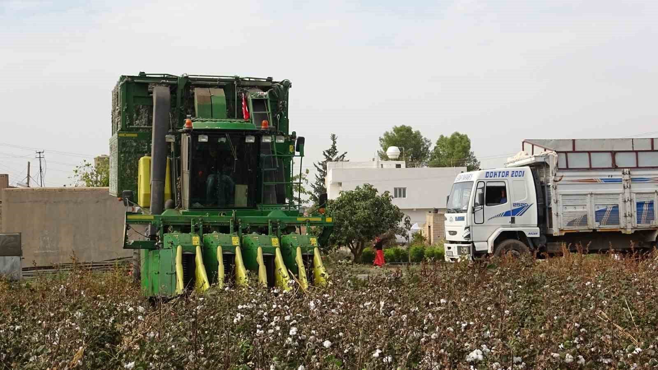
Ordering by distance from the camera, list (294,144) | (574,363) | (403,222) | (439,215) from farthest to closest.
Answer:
(403,222), (439,215), (294,144), (574,363)

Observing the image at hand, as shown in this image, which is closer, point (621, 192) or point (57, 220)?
point (621, 192)

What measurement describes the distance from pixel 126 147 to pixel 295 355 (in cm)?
991

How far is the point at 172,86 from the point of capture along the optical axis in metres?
14.4

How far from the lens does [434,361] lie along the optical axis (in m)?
4.77

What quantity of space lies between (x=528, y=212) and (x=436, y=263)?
35.7 feet

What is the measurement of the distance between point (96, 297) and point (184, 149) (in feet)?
15.4

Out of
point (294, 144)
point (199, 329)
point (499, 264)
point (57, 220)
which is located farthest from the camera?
point (57, 220)

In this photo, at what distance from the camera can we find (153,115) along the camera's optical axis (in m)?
13.8

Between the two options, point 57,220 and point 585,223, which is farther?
point 57,220

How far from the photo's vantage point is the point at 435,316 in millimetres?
6145

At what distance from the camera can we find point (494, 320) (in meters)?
6.15

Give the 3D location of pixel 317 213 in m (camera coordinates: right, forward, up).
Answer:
(-0.21, 13.55, -0.51)

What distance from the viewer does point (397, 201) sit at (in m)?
67.1

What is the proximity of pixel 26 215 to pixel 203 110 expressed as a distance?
1328 cm

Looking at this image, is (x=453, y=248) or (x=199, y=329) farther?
(x=453, y=248)

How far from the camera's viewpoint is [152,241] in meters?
11.5

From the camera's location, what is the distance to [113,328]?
21.5ft

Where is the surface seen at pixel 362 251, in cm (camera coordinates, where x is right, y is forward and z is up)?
(154, 3500, -311)

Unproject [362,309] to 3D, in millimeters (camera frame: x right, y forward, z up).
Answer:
(278, 6145, -1021)

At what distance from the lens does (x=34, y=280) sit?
583 inches

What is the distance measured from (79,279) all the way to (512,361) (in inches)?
316

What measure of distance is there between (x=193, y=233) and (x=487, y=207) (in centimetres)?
1076
